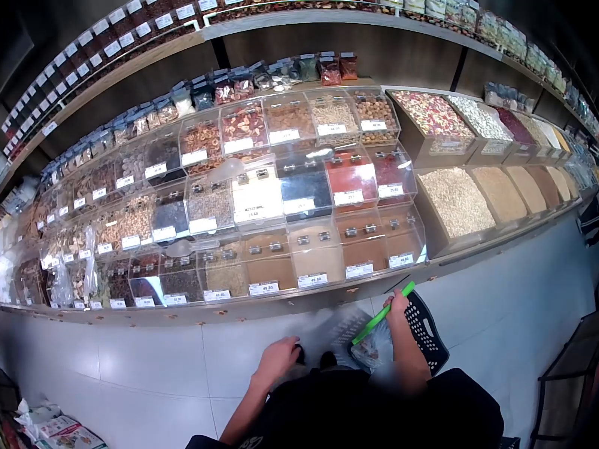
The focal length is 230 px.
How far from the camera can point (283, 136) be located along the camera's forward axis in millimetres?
766

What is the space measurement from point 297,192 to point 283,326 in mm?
959

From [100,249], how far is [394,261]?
1212mm

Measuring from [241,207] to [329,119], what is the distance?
0.470 metres

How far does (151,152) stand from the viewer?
2.660 feet

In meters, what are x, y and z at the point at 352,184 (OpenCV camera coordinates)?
(0.183, -0.137, 0.772)

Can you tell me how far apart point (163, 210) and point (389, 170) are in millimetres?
920

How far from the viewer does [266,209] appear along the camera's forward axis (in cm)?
75.8

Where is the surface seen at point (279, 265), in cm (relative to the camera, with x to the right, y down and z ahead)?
(-6.9, 14.6, 80.5)

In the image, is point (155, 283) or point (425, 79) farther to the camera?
point (425, 79)

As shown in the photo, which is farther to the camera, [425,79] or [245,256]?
[425,79]

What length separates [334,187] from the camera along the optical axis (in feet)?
2.511

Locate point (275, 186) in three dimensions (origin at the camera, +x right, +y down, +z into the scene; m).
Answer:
(-0.080, -0.130, 0.779)

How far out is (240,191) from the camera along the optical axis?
0.788 metres

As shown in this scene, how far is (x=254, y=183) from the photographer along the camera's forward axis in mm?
791

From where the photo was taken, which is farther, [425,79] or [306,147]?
[425,79]

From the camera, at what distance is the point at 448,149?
2.509 ft

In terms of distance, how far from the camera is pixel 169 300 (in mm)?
732

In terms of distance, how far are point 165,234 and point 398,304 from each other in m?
0.826

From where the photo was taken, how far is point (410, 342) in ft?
1.582

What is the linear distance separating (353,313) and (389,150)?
104.9 centimetres
